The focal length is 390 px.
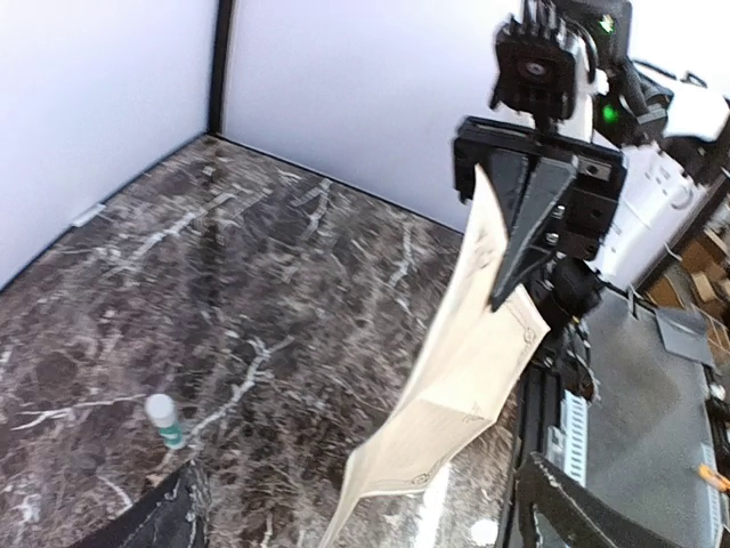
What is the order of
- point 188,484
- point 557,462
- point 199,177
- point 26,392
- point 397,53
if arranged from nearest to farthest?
point 188,484
point 26,392
point 557,462
point 397,53
point 199,177

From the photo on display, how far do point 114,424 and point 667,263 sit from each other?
3.204 feet

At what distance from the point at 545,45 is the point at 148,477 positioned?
451 mm

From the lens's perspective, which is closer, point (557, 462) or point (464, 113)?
point (557, 462)

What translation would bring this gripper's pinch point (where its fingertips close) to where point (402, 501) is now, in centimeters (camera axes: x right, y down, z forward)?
(4.6, 18.4, 27.3)

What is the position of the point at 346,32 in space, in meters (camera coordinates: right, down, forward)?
(-0.017, -0.433, 0.608)

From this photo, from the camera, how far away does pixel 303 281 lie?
1.799 feet

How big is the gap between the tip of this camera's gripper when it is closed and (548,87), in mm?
165

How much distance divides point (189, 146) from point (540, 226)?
0.733m

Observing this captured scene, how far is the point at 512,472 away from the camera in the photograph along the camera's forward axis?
41.2 centimetres

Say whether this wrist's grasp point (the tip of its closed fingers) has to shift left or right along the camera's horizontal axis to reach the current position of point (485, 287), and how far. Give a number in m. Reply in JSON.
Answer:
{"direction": "right", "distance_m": 0.055}

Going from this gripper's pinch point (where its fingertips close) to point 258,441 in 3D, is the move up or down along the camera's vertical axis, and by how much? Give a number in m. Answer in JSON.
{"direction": "down", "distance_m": 0.120}

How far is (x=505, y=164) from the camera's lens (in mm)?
185

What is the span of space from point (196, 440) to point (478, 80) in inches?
26.23

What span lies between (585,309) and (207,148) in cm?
73.7

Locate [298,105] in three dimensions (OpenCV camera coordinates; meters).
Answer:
(-0.116, -0.342, 0.734)

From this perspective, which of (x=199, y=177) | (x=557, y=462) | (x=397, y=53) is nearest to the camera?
(x=557, y=462)

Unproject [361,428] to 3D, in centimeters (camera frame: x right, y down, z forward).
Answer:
(0.6, 17.1, 41.8)

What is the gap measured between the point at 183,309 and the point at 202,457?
0.633ft

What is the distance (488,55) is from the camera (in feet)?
1.813

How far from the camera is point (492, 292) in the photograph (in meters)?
0.172

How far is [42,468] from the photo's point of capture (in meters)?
0.282

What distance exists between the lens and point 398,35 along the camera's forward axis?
1.916 ft

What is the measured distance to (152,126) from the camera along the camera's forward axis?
62.7 cm

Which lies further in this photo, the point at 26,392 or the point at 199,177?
the point at 199,177

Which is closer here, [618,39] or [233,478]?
[618,39]

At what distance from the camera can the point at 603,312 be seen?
66.4cm
